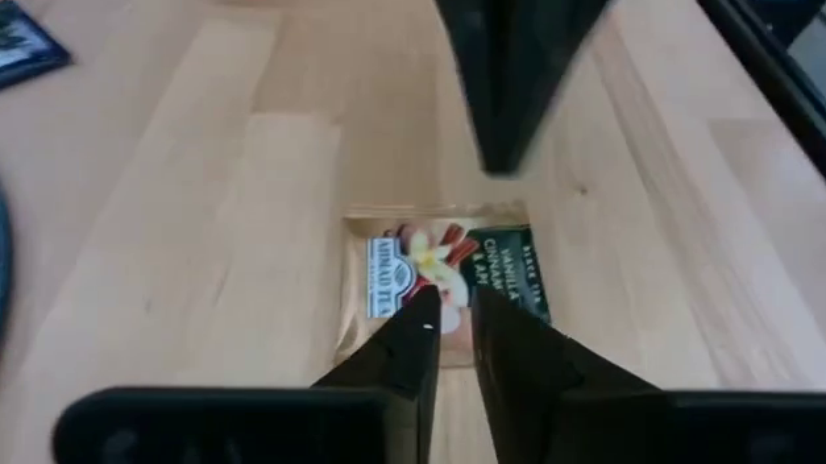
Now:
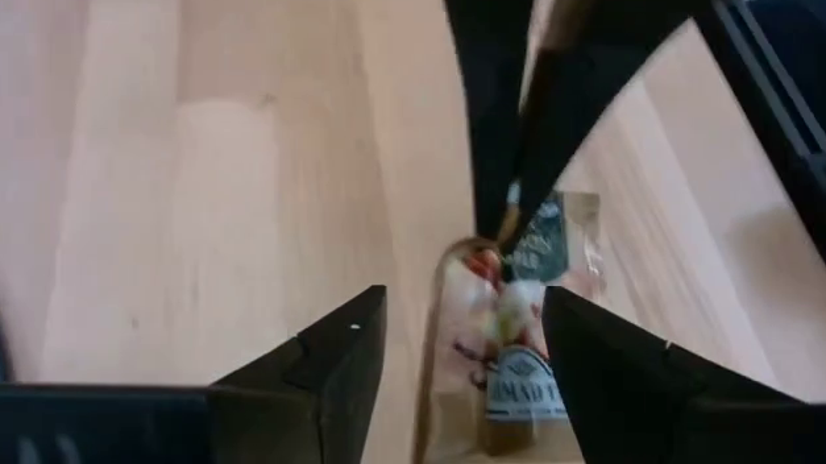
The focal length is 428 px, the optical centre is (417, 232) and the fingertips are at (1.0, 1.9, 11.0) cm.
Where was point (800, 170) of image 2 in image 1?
out of view
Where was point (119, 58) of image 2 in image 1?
[213, 68]
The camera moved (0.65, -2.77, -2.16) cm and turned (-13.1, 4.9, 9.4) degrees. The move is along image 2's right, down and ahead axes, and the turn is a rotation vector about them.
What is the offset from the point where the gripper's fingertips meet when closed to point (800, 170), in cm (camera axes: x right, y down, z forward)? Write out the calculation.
Same point in image 1: out of view, so can't triangulate
Depth by eye ≈ 20.1 cm
Right of the camera ≈ 18.2 cm
Down from the camera ≈ -2.9 cm
Offset = (right, down, depth) − fingertips = (18.2, -2.9, 20.1) − (1.0, 1.9, 11.0) = (17.2, -4.8, 9.1) cm
Between the fingers? no
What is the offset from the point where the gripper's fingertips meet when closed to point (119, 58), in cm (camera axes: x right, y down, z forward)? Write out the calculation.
Same point in image 1: (213, 68)
Lens distortion: small
With the camera's turn undone = (213, 68) rotated by (13.1, -4.9, -9.4) degrees = (100, -22)
Shift in y = -22 − 58 = -80 px
Pixels from centre = -22 − 232 = -254 px
Depth = (focal length × move down − pixels from centre × move ahead) / shift = (428 × (-2.77) − (-254) × (-2.16)) / (-80) = (-1185.56 − 548.64) / (-80) = -1734.2 / (-80) = 21.7 cm
Right of the camera ≈ -15.3 cm
Down from the camera ≈ -9.0 cm
Offset = (right, down, depth) − fingertips = (-15.3, -9.0, 21.7) − (1.0, 1.9, 11.0) = (-16.3, -10.9, 10.7) cm
Between the fingers? no
